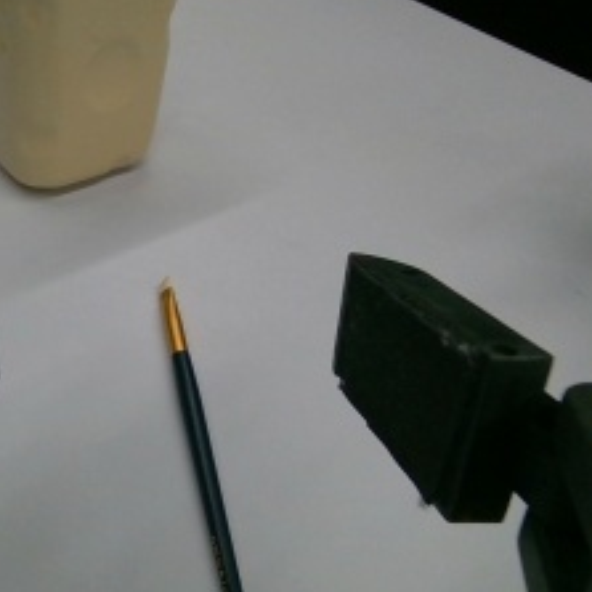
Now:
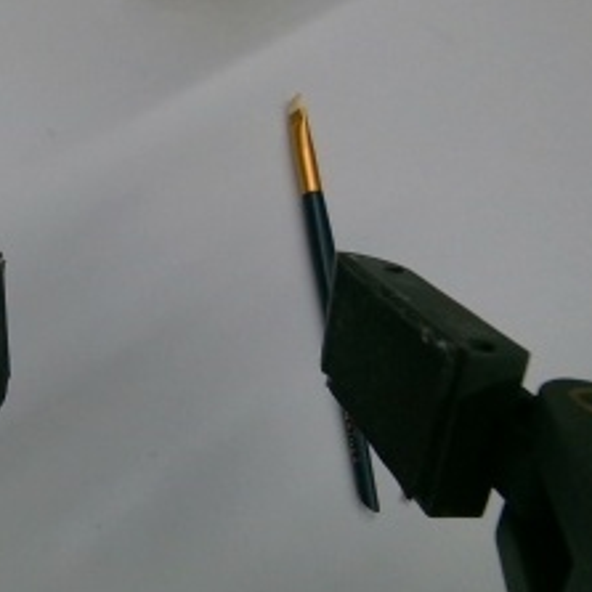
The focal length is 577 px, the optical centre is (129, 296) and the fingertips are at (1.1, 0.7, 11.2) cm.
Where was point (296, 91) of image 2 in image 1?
[166, 275]
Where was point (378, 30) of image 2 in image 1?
[235, 236]
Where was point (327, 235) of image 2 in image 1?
[193, 386]
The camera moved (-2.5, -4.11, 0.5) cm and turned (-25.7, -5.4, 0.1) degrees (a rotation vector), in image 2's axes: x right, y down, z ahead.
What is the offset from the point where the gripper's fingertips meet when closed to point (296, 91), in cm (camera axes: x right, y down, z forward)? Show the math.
In image 1: (166, 275)
Lens distortion: small
Corrected for the turn = (166, 275) rotated by (25.7, 5.4, -0.1) degrees = (230, -10)
Disparity in y = -10 − 91 = -101 px
Pixels from centre = -10 − 296 = -306 px
Depth = (focal length × move down − pixels from centre × move ahead) ÷ disparity = (577 × (-4.11) − (-306) × 0.5) ÷ (-101) = (-2371.47 − (-153)) ÷ (-101) = -2218.47 ÷ (-101) = 22.0 cm
Right of the camera = (x − centre x) × depth ÷ focal length = (296 − 129) × 22.0 ÷ 577 = 6.4 cm
Down from the camera = (y − centre y) × depth ÷ focal length = (91 − 296) × 22.0 ÷ 577 = -7.8 cm
Offset = (right, down, depth) − fingertips = (6.4, -7.8, 22.0) − (1.1, 0.7, 11.2) = (5.3, -8.5, 10.8) cm
Would closing now pinch that exact spot? no
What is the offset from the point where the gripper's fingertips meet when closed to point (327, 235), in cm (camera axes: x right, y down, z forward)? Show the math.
In image 1: (193, 386)
Lens distortion: small
Corrected for the turn = (193, 386) rotated by (25.7, 5.4, -0.1) degrees = (253, 120)
Disparity in y = 120 − 235 = -115 px
Pixels from centre = 120 − 296 = -176 px
Depth = (focal length × move down − pixels from centre × move ahead) ÷ disparity = (577 × (-4.11) − (-176) × 0.5) ÷ (-115) = (-2371.47 − (-88)) ÷ (-115) = -2283.47 ÷ (-115) = 19.9 cm
Right of the camera = (x − centre x) × depth ÷ focal length = (327 − 129) × 19.9 ÷ 577 = 6.8 cm
Down from the camera = (y − centre y) × depth ÷ focal length = (235 − 296) × 19.9 ÷ 577 = -2.1 cm
Offset = (right, down, depth) − fingertips = (6.8, -2.1, 19.9) − (1.1, 0.7, 11.2) = (5.7, -2.8, 8.7) cm
Would closing now pinch that exact spot? no
